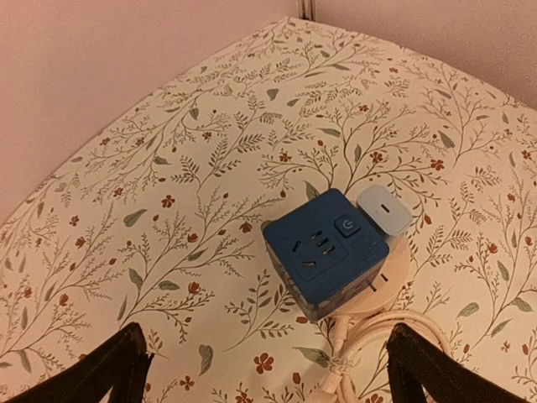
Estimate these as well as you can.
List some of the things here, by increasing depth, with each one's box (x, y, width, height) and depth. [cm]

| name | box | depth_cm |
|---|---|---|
| blue cube power strip | [263, 189, 126, 131] | 16.3 |
| coiled beige cable | [306, 311, 145, 92] | 16.6 |

